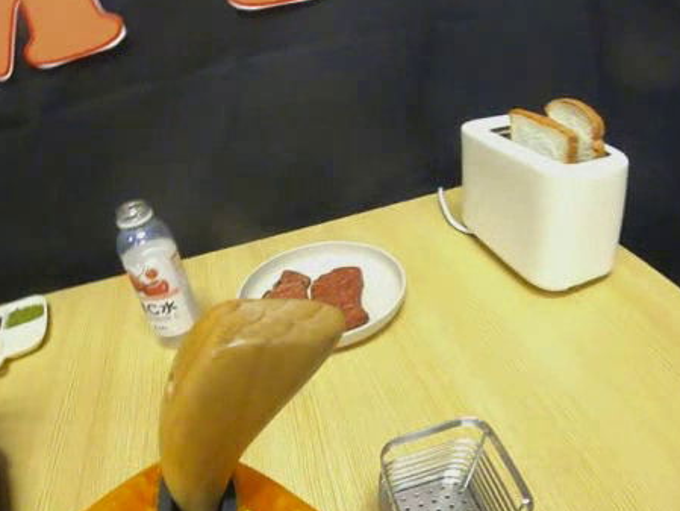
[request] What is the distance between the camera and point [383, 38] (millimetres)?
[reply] 656mm
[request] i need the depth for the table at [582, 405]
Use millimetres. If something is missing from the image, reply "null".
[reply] 379mm
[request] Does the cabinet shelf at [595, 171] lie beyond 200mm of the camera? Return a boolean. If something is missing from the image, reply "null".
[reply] null
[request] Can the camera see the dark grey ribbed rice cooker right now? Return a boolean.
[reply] false
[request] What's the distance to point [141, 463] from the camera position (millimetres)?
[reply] 376mm
